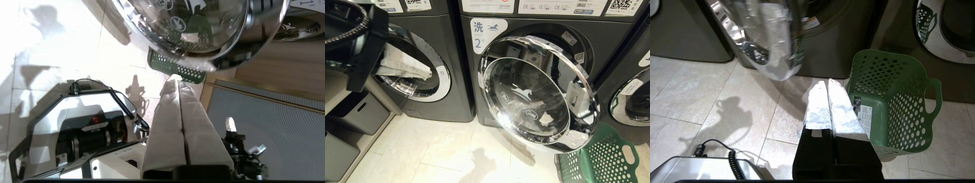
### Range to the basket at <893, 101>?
81.5 cm

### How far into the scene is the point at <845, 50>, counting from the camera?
76.3 cm

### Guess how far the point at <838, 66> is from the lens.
86.9 cm

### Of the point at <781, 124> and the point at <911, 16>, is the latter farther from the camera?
No

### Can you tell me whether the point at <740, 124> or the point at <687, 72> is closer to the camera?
The point at <740, 124>

